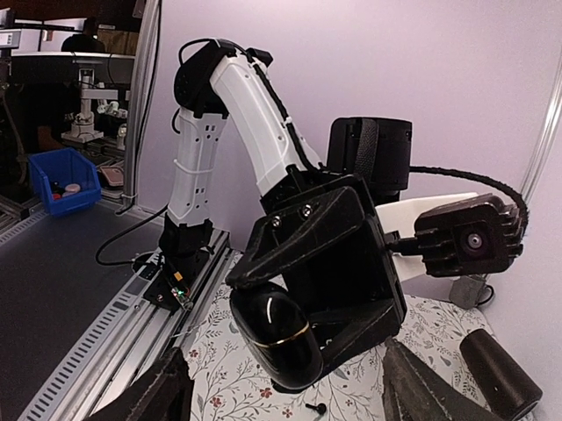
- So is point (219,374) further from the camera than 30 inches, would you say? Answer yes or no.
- No.
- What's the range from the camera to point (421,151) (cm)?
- 63.4 centimetres.
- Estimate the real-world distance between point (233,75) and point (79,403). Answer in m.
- 0.470 metres.
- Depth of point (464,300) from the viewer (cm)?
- 68.5 centimetres.
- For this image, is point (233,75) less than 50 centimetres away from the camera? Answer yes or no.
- Yes.
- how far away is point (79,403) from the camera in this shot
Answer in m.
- 0.277 metres.
